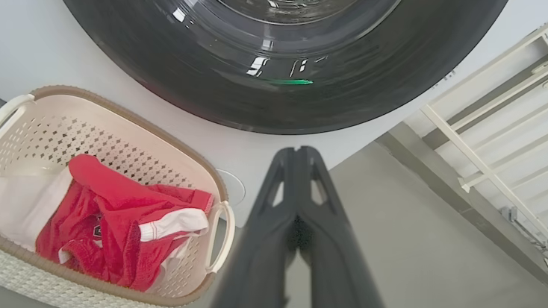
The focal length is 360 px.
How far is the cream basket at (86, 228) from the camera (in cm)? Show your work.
Real span ≈ 25.2 cm
Opposite edges: (54, 305), (134, 115)
Span in pixels = √((134 - 54)² + (305 - 115)²) = 206 px
Distance = focal length · real span / span in pixels = 360 · 25.2 / 206 = 44.0 cm
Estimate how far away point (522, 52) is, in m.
1.461
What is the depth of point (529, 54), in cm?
147.6
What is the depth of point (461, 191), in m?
1.774
